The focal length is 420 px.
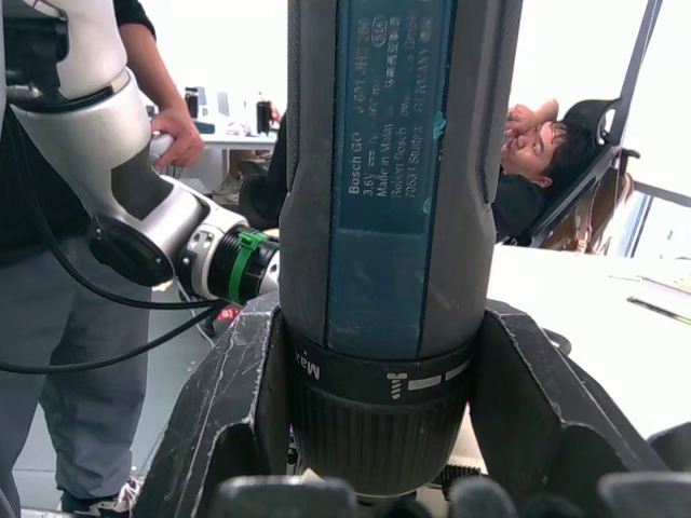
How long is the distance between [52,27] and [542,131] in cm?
121.1

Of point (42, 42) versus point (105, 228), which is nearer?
point (42, 42)

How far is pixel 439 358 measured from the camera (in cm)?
7.2

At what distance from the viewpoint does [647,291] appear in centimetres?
50.5

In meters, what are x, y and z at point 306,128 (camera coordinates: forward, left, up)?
(0.065, 0.006, 0.020)

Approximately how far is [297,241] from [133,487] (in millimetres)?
1018

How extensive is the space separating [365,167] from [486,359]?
0.042m

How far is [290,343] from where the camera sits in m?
0.077

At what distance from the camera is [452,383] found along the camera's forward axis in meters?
0.076

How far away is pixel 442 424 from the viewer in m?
0.080

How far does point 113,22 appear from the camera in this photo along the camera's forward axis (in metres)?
0.230

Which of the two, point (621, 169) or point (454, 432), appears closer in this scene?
point (454, 432)

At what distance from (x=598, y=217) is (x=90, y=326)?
4.260ft

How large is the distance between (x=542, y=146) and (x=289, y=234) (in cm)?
125.1

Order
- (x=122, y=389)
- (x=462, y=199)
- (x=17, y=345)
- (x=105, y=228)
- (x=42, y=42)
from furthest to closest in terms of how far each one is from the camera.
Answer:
(x=122, y=389), (x=17, y=345), (x=105, y=228), (x=42, y=42), (x=462, y=199)

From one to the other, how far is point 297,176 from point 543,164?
1.253 m

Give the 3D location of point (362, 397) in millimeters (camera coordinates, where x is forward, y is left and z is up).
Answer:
(72, -2, -24)

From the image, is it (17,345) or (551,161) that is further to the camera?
(551,161)

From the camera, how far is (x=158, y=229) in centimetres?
27.1

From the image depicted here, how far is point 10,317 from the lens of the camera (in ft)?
1.632

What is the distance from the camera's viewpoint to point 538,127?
3.881ft

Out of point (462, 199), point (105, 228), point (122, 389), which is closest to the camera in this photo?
point (462, 199)

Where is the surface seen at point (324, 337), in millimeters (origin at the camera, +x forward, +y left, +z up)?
(71, 4, -13)
